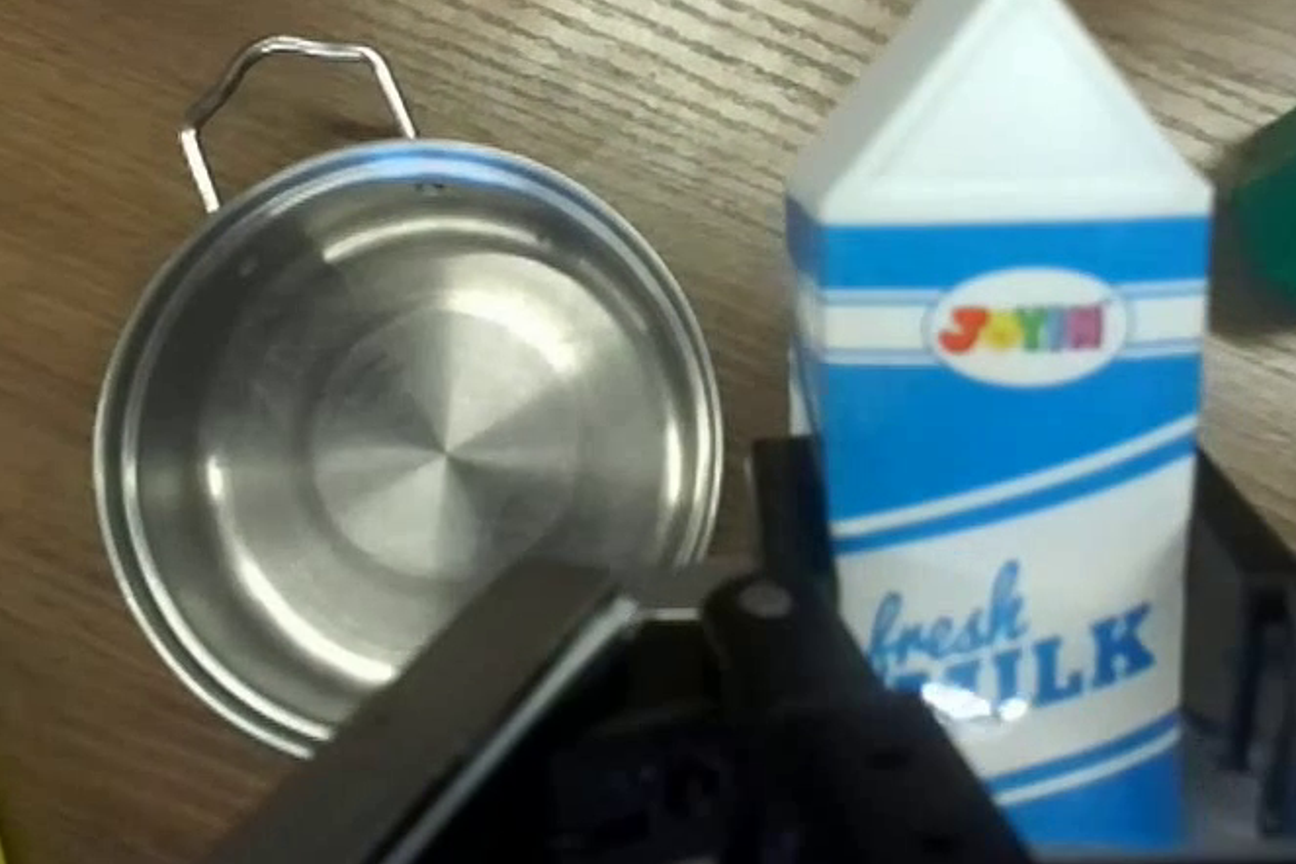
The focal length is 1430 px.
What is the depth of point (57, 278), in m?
0.265
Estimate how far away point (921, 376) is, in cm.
14.8
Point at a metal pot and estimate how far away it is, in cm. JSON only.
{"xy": [409, 391], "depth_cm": 25.6}
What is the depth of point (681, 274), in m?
0.263
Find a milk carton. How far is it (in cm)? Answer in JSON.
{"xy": [999, 206], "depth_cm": 14.7}
